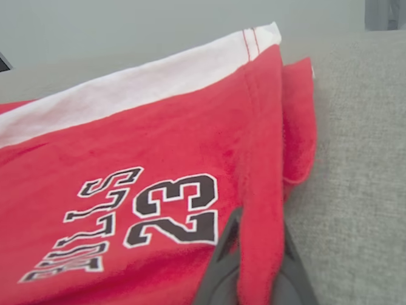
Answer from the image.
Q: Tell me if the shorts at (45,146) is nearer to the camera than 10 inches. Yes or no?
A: yes
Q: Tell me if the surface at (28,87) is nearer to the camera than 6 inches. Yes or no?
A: no
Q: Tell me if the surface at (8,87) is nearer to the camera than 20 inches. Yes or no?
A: yes
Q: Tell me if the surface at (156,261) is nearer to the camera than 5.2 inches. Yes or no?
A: yes
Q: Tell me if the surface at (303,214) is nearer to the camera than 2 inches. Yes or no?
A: no
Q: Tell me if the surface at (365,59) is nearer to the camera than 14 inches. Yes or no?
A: yes
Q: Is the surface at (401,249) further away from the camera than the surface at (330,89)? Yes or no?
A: no
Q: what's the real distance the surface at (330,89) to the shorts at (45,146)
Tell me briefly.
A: Around 6.1 inches.
